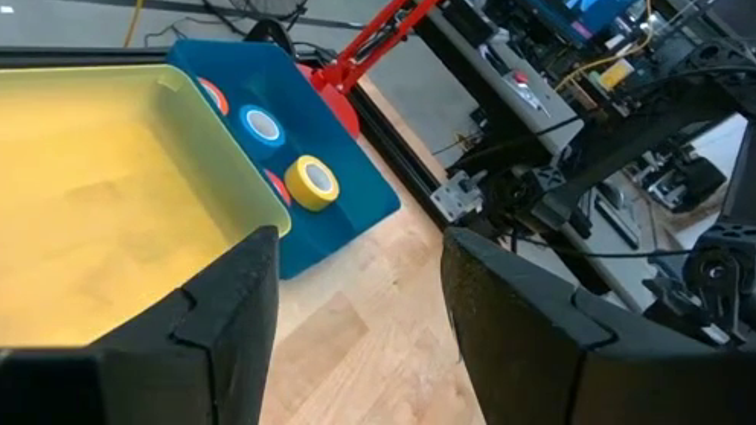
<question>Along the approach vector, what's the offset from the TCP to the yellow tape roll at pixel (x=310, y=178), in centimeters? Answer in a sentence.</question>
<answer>The forward offset of the yellow tape roll at pixel (x=310, y=178) from the gripper's fingertips along the tool axis is 41 cm.</answer>
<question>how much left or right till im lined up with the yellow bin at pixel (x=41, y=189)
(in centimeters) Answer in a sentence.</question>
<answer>The left/right displacement of the yellow bin at pixel (x=41, y=189) relative to the tool tip is 21 cm to the left.</answer>
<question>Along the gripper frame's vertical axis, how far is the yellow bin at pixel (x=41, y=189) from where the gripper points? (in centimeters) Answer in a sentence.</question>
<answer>For the arm to point straight at the yellow bin at pixel (x=41, y=189), its up/down shift in the gripper's frame is 9 cm down.</answer>
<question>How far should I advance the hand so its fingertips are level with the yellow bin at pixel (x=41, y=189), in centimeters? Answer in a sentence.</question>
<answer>The fingertips would come level with the yellow bin at pixel (x=41, y=189) after a forward move of 23 cm.</answer>
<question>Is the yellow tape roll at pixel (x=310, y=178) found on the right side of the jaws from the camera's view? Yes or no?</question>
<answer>no</answer>
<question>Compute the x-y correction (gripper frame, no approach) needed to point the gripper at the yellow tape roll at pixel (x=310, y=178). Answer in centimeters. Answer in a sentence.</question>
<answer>To center the yellow tape roll at pixel (x=310, y=178) on the tool axis, the gripper moves 1 cm to the left and 15 cm down.</answer>
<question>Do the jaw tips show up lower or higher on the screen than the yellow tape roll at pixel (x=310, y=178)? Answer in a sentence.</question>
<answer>The jaw tips are lower in the image.</answer>
